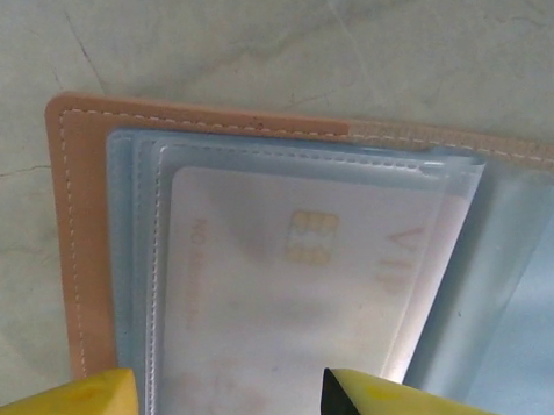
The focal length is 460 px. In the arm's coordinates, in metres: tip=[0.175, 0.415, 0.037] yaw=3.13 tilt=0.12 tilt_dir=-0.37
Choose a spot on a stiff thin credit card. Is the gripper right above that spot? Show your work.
Stiff thin credit card: at (297, 288)
Where the gripper would land: (234, 355)
Offset right in the picture: about 0.014 m
Offset up in the picture: about 0.019 m
Picture right, in the arm's axes = (cos(yaw), sin(yaw)) = (cos(3.13), sin(3.13)) = (-1.000, 0.012)
Picture up, in the arm's axes = (-sin(yaw), cos(yaw)) = (-0.012, -1.000)
Move = offset right * picture right + offset up * picture up = 0.014 * (-1.000, 0.012) + 0.019 * (-0.012, -1.000) = (-0.014, -0.019) m
Goal = tip + move = (0.175, 0.415) + (-0.014, -0.019) = (0.161, 0.396) m
Length of the move = sqrt((-0.014)^2 + (-0.019)^2) = 0.024 m
Lined up (within 0.02 m)? 0.024 >= 0.02, so no
